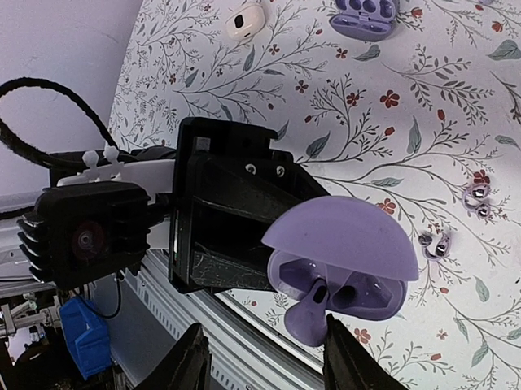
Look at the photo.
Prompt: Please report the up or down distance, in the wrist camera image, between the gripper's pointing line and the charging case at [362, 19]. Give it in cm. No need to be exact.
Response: 14cm up

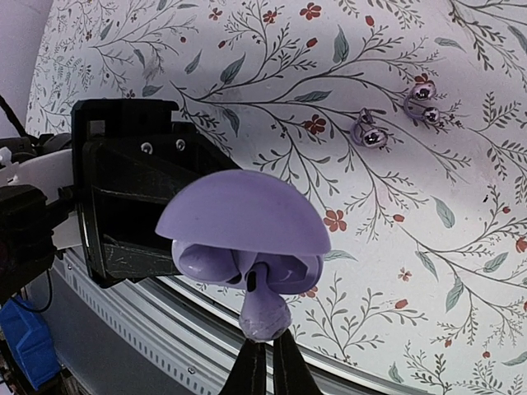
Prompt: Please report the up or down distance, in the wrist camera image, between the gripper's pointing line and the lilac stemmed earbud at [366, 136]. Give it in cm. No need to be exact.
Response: 5cm up

